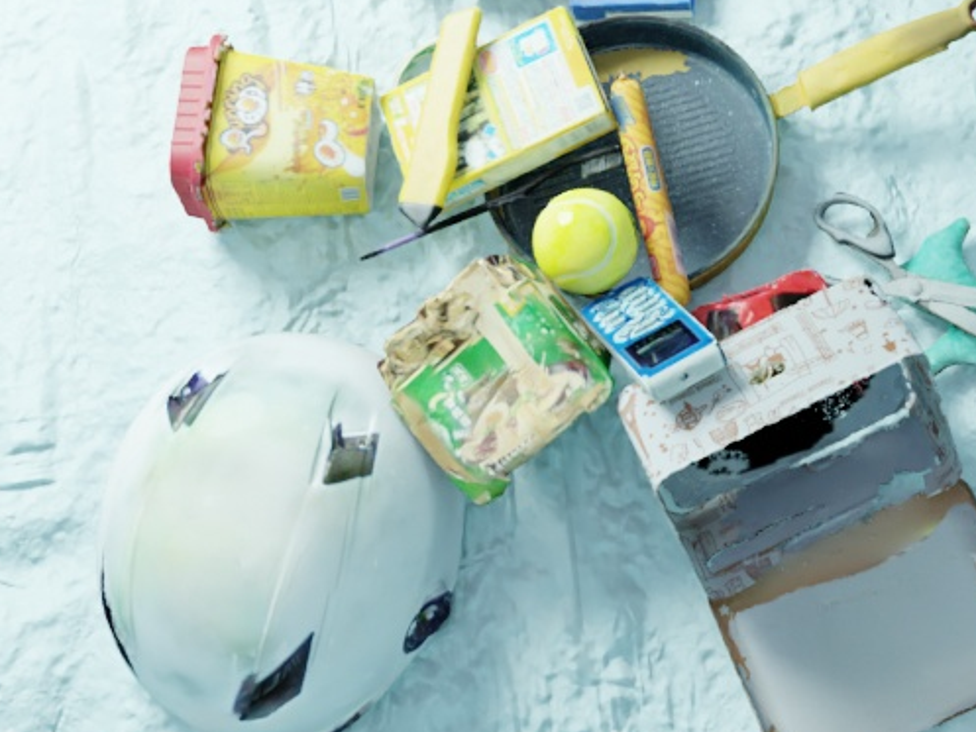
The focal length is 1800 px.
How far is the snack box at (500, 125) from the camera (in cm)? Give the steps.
Edges: (391, 145), (596, 71)
Real size ≈ 14.2 cm
Apparent size = √((596 - 391)² + (145 - 71)²) = 218 px
Depth = focal length · real size / apparent size = 1800 · 14.2 / 218 = 117.2 cm
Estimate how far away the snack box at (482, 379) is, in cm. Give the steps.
Edges: (418, 442), (569, 306)
Real size ≈ 12.5 cm
Apparent size = √((569 - 418)² + (442 - 306)²) = 203 px
Depth = focal length · real size / apparent size = 1800 · 12.5 / 203 = 110.8 cm
